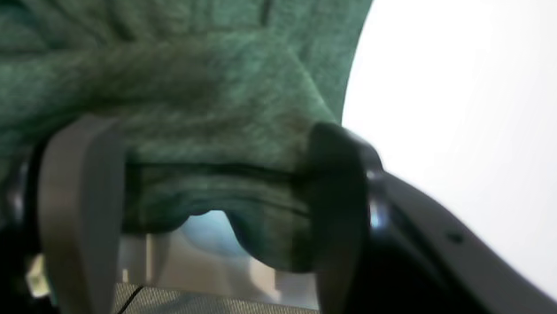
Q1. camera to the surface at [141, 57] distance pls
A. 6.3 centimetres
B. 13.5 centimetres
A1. B

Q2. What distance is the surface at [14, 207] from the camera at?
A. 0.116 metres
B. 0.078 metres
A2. B

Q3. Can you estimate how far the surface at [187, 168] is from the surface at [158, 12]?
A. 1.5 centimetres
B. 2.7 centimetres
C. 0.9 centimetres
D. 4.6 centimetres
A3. D

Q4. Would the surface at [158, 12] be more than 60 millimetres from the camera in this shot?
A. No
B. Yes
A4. B

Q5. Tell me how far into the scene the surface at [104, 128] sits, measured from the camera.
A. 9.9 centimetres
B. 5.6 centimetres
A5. A

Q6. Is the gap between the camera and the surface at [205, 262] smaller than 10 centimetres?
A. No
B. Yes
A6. A

